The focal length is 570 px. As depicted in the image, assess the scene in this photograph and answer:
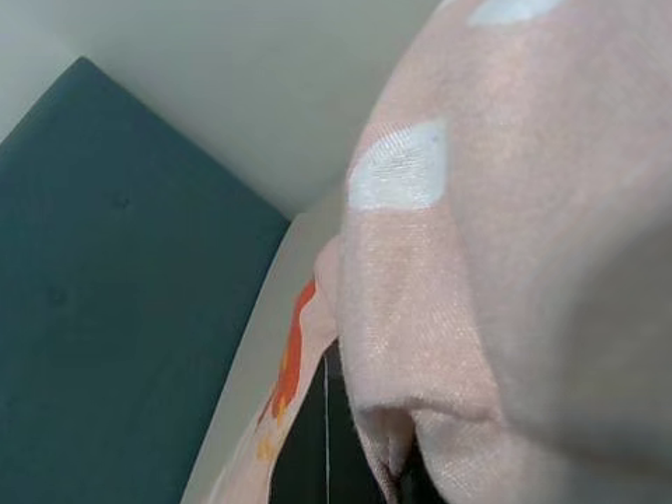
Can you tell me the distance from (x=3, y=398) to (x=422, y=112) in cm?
92.6

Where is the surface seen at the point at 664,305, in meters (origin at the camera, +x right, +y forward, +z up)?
(0.036, 0.062, -0.006)

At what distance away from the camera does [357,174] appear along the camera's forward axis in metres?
0.075

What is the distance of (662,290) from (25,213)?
3.359 feet

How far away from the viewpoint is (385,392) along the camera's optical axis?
6.4 cm

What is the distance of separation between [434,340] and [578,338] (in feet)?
0.050

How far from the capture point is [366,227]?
7.0cm

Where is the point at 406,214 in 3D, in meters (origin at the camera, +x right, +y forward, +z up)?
(0.008, 0.069, 0.004)

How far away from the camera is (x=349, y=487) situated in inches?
2.55

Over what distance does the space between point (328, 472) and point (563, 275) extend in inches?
1.38

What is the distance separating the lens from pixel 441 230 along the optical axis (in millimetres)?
67

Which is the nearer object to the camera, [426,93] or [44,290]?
[426,93]

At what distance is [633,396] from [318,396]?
0.124ft

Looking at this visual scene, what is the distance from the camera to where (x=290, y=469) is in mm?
70

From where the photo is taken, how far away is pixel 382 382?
0.064 metres

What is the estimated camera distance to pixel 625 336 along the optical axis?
0.203ft

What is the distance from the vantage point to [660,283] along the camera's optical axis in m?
0.062

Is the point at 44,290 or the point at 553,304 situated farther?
the point at 44,290

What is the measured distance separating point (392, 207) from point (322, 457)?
0.031 meters

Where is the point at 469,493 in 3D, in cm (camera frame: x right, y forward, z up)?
(1.5, 6.1, -2.6)
